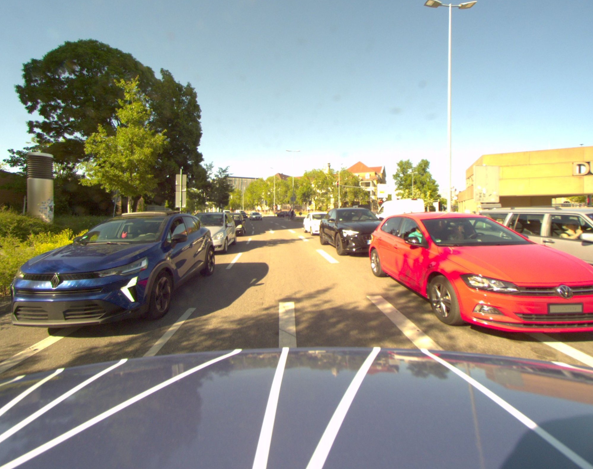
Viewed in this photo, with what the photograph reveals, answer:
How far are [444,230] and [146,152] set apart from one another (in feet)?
29.5

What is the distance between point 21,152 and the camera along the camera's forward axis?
14.7 m

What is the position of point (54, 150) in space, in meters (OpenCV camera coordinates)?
(-26.18, -9.07, 27.35)

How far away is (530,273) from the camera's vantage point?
3314 mm

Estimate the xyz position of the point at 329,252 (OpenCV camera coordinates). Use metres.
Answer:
(1.25, 0.68, 10.60)

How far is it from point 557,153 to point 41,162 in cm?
4224

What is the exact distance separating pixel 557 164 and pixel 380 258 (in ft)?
113

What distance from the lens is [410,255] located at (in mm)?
4267

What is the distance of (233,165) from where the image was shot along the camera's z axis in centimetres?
3190

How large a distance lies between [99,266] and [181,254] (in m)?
1.40

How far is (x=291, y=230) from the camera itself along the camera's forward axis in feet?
73.0

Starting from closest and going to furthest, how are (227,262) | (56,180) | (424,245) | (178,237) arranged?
1. (424,245)
2. (178,237)
3. (227,262)
4. (56,180)

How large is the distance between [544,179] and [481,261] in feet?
114

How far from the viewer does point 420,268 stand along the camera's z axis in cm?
415

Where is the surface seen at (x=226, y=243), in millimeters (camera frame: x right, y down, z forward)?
(-2739, 329, 10366)

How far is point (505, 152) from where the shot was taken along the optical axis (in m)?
29.7

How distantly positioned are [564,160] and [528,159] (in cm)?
280

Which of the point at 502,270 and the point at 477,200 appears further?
the point at 477,200

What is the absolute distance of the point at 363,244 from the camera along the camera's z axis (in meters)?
8.44

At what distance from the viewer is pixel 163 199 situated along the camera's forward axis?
111ft

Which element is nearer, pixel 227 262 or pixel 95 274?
pixel 95 274

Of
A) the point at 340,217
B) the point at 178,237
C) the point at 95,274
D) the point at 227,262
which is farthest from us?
the point at 340,217
